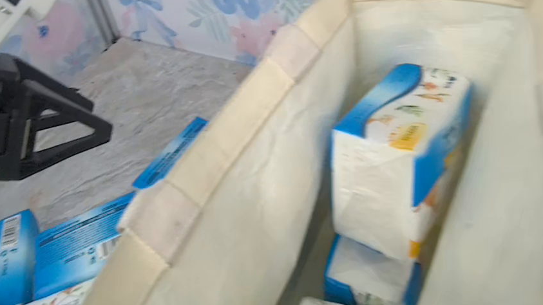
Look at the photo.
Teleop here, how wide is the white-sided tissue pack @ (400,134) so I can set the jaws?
About 8.5 centimetres.
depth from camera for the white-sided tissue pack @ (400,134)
Approximately 30.3 centimetres.
